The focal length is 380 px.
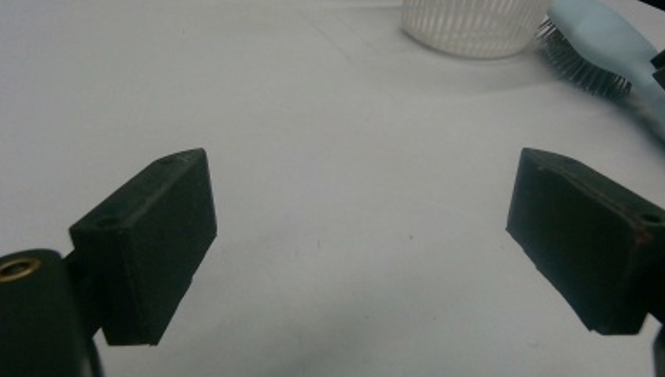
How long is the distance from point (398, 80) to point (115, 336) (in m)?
0.253

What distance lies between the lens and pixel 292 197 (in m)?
0.179

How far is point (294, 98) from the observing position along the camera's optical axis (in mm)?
244

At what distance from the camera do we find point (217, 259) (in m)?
0.149

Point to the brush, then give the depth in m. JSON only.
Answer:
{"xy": [645, 82], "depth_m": 0.263}

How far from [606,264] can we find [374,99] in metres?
0.200

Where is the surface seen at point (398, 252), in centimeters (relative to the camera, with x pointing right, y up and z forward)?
(2.9, -2.8, 16.2)

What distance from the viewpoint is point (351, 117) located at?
0.774 feet

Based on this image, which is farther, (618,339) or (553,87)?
(553,87)

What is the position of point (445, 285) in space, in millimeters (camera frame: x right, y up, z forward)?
(46, -40, 152)

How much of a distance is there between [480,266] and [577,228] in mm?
86

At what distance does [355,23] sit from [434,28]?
0.277 ft

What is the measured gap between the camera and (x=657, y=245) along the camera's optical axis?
0.066 metres

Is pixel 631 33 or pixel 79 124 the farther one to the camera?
pixel 631 33

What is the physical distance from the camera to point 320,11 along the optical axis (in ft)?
1.210

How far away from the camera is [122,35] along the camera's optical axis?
0.278m

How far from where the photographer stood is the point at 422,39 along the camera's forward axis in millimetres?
316

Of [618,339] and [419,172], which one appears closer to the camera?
[618,339]
